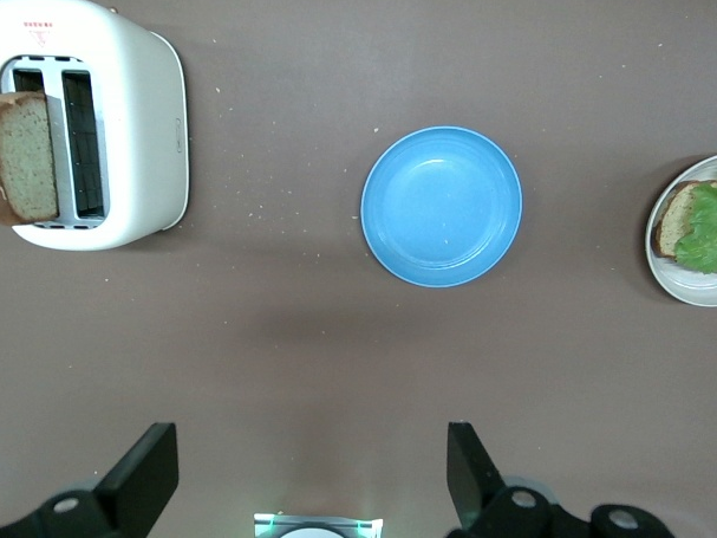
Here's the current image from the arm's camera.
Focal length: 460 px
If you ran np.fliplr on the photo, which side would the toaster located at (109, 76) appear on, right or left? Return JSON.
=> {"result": "right"}
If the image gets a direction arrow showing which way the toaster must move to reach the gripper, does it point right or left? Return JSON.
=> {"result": "right"}
